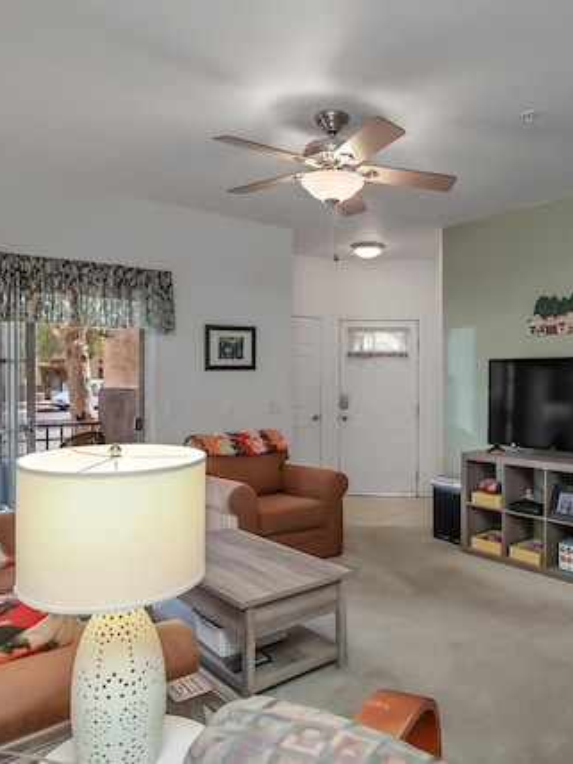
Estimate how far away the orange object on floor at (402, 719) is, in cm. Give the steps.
Endpoints: (355, 711), (442, 750)
Actual span ≈ 20.3 cm
Span in the image = sqrt((442 - 355)^2 + (750 - 711)^2) = 95 px
Focal length ≈ 600 px
Depth = focal length * actual span / span in the image = 600 * 20.3 / 95 = 128.2 cm
